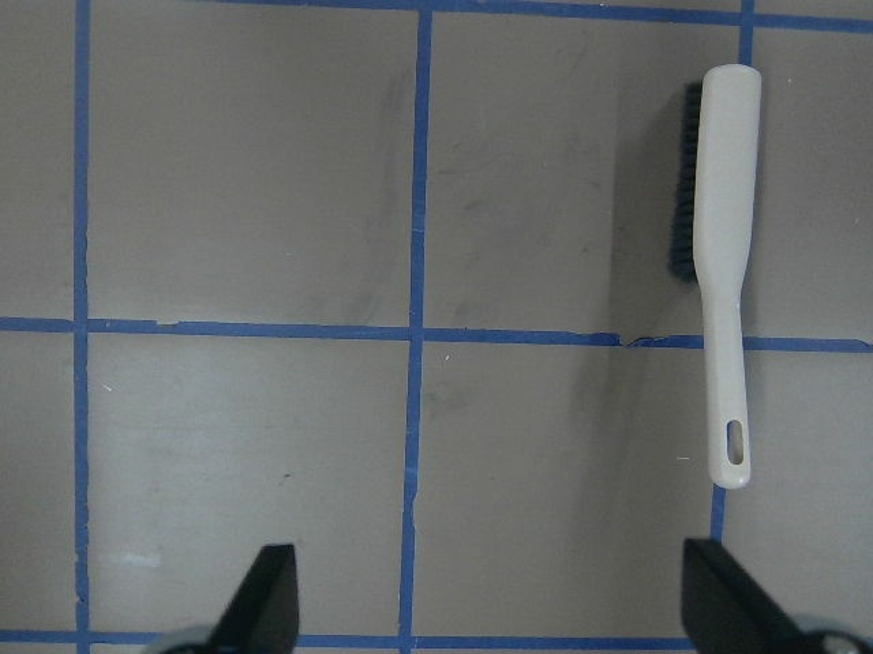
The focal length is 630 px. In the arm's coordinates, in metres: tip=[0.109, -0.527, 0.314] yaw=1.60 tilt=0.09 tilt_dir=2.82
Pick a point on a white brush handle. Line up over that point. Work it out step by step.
White brush handle: at (731, 87)
Where the gripper would land: (445, 399)
Offset right in the image: about 0.190 m
Offset up in the image: about 0.212 m
Image right, in the arm's axes = (cos(yaw), sin(yaw)) = (cos(1.60), sin(1.60)) = (-0.029, 1.000)
Image up, in the arm's axes = (-sin(yaw), cos(yaw)) = (-1.000, -0.029)
Move = offset right * image right + offset up * image up = 0.190 * (-0.029, 1.000) + 0.212 * (-1.000, -0.029) = (-0.218, 0.184) m
Goal = tip + move = (0.109, -0.527) + (-0.218, 0.184) = (-0.109, -0.343) m
Distance to move = sqrt((-0.218)^2 + 0.184^2) = 0.285 m
Lined up already (within 0.02 m)? 0.285 >= 0.02, so no
